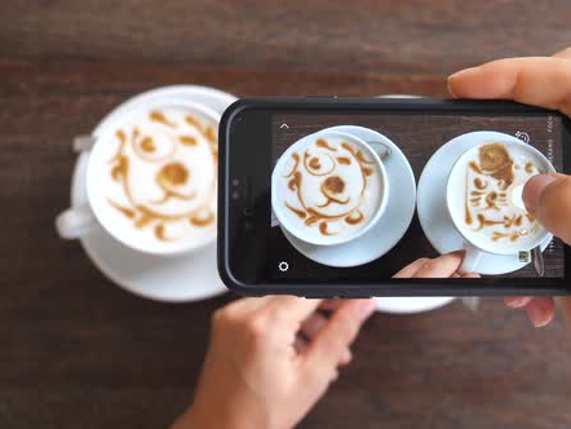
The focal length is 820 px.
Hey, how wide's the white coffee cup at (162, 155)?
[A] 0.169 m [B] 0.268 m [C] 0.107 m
[C]
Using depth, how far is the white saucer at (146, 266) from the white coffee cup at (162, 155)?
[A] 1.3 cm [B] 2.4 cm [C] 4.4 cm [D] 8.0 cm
[D]
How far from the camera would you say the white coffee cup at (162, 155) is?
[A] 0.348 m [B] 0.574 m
[B]
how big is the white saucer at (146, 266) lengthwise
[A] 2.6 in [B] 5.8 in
[B]
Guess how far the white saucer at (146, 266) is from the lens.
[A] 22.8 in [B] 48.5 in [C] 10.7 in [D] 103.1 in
[A]
